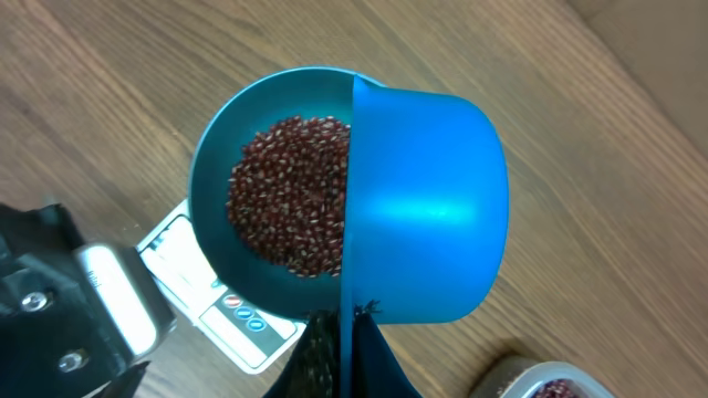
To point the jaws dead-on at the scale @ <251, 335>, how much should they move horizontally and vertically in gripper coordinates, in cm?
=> left: 9cm, then down: 17cm
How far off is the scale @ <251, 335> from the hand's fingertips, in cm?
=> 25cm
